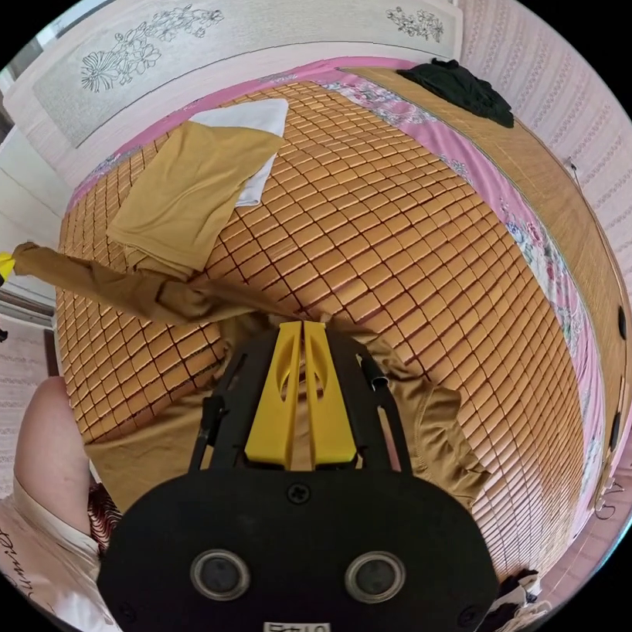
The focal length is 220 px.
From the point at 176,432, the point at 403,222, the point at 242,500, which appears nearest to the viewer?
the point at 242,500

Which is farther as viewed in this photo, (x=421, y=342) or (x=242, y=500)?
(x=421, y=342)

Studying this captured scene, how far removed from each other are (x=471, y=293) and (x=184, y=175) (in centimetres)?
48.6

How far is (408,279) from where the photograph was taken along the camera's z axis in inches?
10.41

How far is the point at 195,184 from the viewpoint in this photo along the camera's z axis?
0.27 meters

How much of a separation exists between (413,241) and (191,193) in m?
0.34

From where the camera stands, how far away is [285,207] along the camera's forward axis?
29.0cm

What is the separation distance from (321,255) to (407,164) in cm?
26.6

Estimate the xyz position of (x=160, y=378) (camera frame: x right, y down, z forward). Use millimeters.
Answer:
(-199, 79, 225)

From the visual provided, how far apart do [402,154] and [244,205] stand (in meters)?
0.31

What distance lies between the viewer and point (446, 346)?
0.25 meters

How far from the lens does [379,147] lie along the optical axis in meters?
0.33

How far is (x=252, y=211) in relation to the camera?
0.29 m

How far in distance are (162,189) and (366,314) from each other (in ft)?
1.24

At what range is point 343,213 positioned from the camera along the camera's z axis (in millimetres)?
285

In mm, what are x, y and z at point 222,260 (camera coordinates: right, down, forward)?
(-126, -75, 268)

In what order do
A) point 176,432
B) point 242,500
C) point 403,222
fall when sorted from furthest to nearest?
point 403,222 > point 176,432 > point 242,500

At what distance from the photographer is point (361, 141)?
1.084ft

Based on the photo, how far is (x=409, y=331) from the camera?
0.815ft

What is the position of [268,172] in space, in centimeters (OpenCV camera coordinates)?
(-7.2, -22.9, 29.5)

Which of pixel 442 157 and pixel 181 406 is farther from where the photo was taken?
pixel 442 157

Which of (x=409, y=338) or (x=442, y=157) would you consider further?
(x=442, y=157)

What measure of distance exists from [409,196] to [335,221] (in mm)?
136
